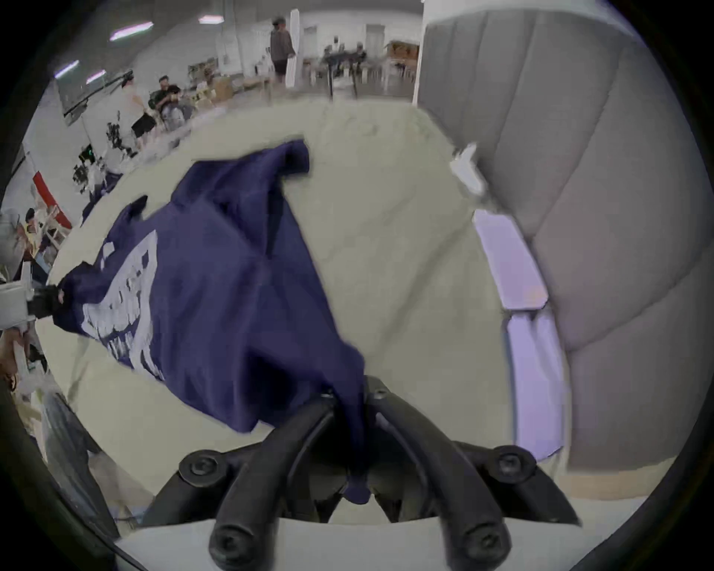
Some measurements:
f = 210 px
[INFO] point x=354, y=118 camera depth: 18 in
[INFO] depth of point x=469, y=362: 7 in
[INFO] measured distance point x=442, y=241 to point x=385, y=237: 3 in
